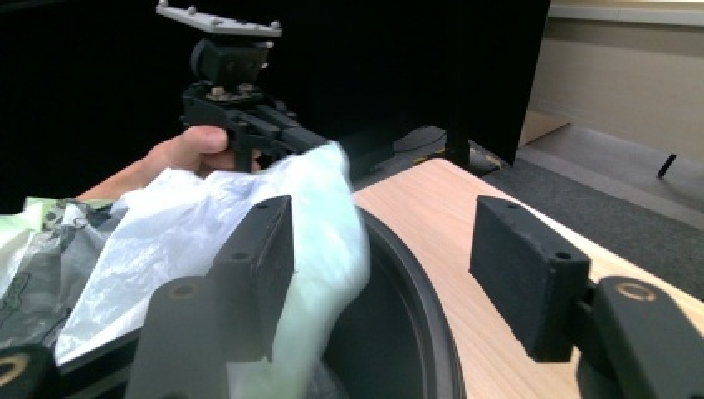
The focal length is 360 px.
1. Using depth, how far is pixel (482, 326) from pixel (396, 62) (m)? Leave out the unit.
1.395
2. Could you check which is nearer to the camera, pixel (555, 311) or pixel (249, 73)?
pixel (555, 311)
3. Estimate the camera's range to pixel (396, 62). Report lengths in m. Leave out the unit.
1.595
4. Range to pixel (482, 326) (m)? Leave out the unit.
0.422
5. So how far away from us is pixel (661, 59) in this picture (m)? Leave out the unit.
1.213
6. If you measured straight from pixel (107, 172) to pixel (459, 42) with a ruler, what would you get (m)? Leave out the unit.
1.442
